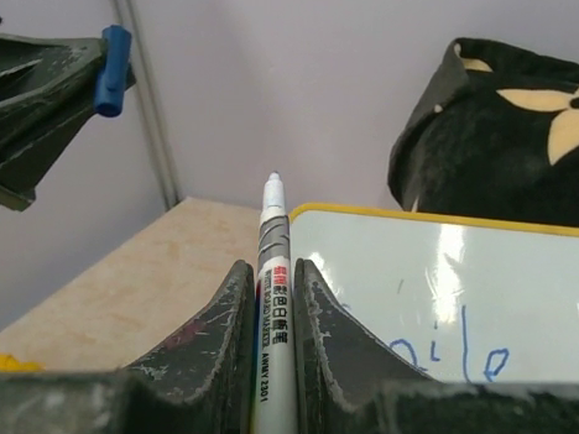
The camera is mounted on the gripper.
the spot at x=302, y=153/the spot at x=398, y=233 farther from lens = the spot at x=302, y=153
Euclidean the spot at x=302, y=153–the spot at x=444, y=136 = 328mm
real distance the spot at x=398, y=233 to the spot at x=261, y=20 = 510mm
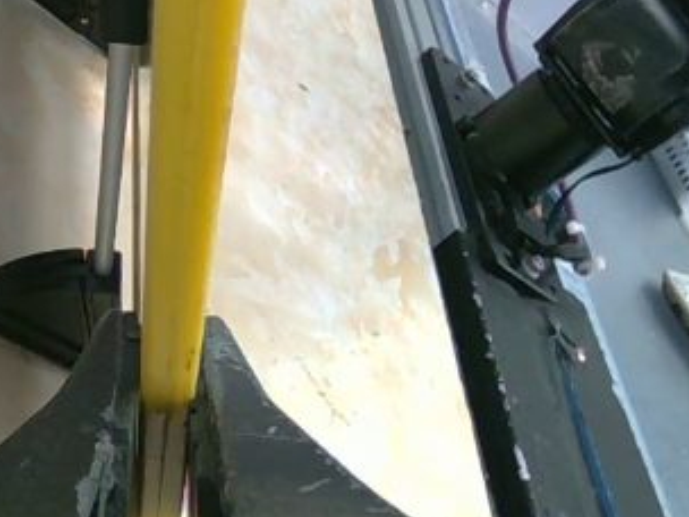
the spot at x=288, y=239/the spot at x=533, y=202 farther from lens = the spot at x=533, y=202
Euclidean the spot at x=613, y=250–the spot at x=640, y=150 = 180mm
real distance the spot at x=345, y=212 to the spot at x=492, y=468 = 130mm
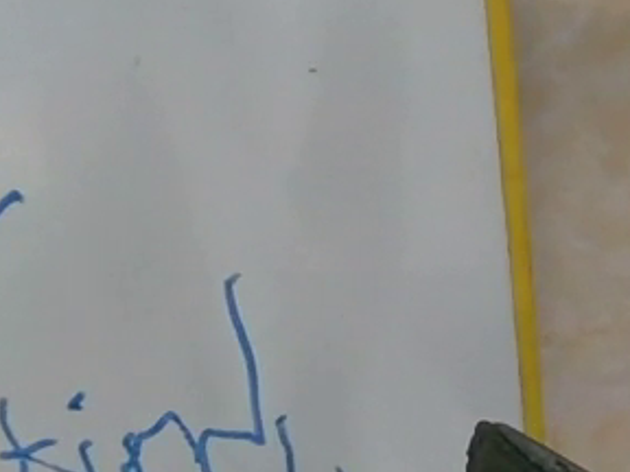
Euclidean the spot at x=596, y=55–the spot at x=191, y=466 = 268mm
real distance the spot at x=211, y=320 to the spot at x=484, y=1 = 115mm
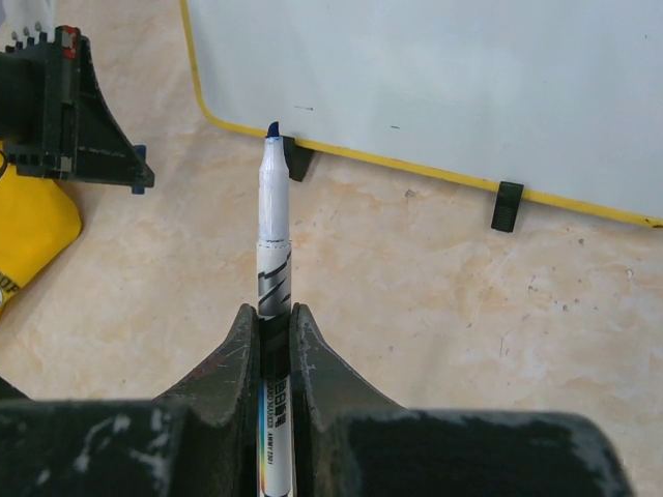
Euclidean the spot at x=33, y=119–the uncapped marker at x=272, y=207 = 246mm
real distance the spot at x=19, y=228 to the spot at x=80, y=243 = 53mm
